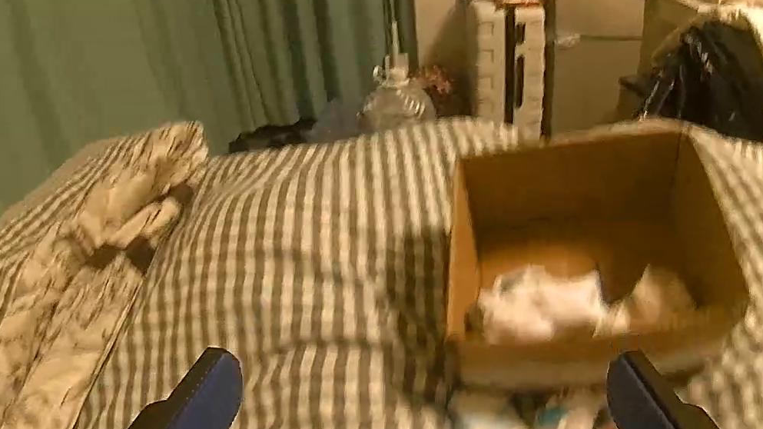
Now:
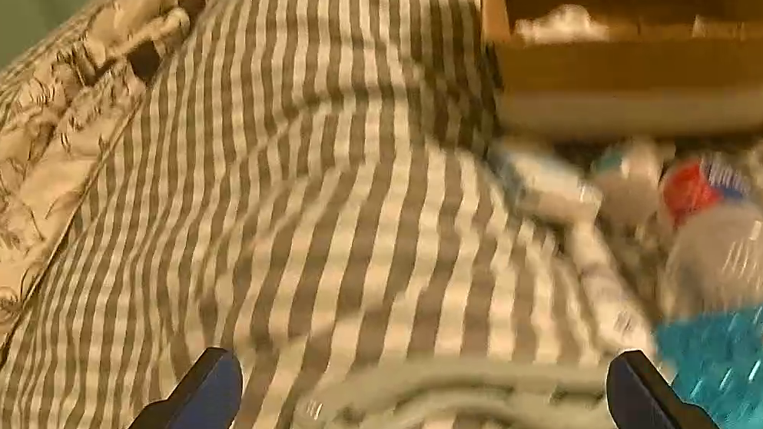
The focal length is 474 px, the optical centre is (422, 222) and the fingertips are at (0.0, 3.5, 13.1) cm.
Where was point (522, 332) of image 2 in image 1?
out of view
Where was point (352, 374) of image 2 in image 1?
out of view
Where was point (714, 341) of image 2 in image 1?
out of view
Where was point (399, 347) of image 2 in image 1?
out of view
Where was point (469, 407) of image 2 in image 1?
out of view
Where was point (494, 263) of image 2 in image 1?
out of view
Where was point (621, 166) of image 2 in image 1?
[558, 426]
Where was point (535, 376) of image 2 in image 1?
out of view
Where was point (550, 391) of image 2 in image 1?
out of view
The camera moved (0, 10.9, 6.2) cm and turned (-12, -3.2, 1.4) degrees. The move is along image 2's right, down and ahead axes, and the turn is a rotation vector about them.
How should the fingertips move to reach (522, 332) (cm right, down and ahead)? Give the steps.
In image 1: out of view, so can't triangulate
Depth ≈ 16.8 cm
Right of the camera ≈ 3.7 cm
Down from the camera ≈ 4.1 cm
Offset = (right, down, depth) - fingertips = (3.7, 4.1, 16.8) - (0.0, 3.5, 13.1) = (3.7, 0.6, 3.7) cm
Would closing now pinch that exact spot? no
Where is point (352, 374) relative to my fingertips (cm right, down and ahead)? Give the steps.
In image 1: out of view, so can't triangulate
Depth ≈ 14.0 cm
Right of the camera ≈ -2.2 cm
Down from the camera ≈ 4.7 cm
Offset = (right, down, depth) - fingertips = (-2.2, 4.7, 14.0) - (0.0, 3.5, 13.1) = (-2.2, 1.2, 0.9) cm
Would closing now pinch that exact spot? maybe
